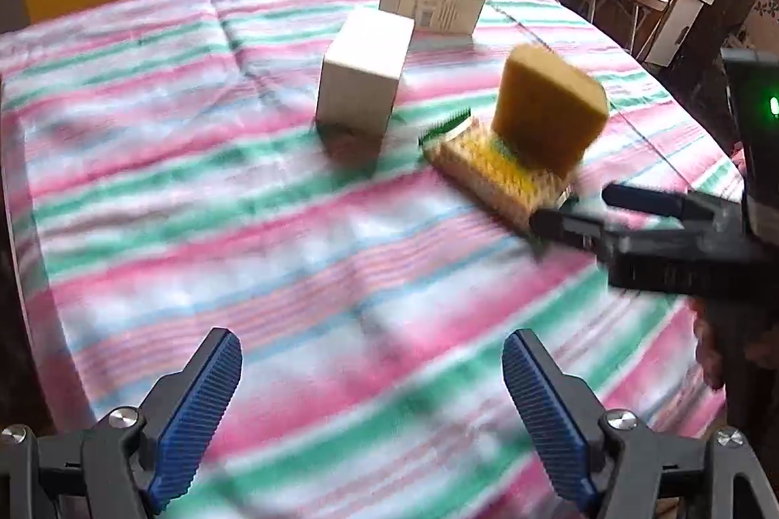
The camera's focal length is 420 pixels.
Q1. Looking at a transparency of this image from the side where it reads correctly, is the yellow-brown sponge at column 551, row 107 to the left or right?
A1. right

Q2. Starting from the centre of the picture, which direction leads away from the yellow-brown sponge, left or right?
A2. left

